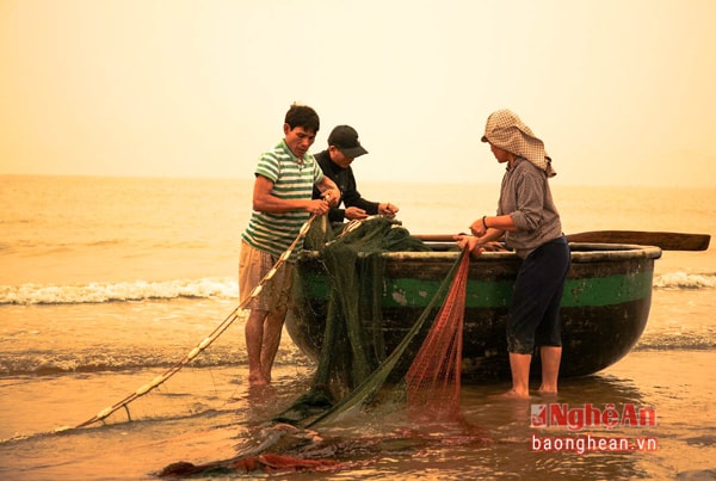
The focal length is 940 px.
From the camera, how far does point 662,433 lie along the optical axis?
5.34 metres

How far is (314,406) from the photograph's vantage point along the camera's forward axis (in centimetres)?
562

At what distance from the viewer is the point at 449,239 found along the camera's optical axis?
792 cm

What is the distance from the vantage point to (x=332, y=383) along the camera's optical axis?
5.78 meters

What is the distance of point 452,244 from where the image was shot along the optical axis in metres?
7.82

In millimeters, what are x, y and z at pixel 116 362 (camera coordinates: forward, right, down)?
(8062, -2062, 1039)

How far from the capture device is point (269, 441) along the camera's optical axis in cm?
469

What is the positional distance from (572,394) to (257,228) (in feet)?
7.85

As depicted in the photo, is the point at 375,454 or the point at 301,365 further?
the point at 301,365

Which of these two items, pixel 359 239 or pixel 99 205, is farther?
pixel 99 205

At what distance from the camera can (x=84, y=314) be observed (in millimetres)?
11344

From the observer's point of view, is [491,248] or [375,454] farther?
[491,248]

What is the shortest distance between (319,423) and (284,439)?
0.38 metres

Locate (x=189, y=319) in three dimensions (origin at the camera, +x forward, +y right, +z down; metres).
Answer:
(10.98, -1.96, 0.92)

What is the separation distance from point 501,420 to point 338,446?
3.98 feet

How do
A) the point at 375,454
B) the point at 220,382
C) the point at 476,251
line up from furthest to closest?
the point at 220,382
the point at 476,251
the point at 375,454

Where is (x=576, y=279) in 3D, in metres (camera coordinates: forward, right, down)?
(6.22, 1.44, 0.26)

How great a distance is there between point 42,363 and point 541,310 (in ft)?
14.2

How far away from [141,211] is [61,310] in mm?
36374

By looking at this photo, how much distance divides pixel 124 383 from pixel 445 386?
112 inches

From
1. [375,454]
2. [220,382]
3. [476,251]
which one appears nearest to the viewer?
[375,454]

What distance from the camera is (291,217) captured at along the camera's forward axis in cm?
618

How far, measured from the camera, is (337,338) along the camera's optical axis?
584 cm
